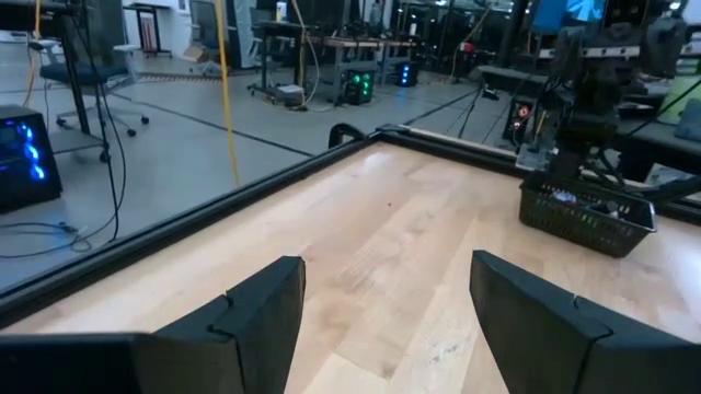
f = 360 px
<question>find the forward offset of the tray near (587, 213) from the fingertips along the approach axis</question>
<answer>about 12.2 inches</answer>
<question>State the lateral offset of the tray with respect to the gripper tips.</question>
<answer>11.0 inches to the right</answer>
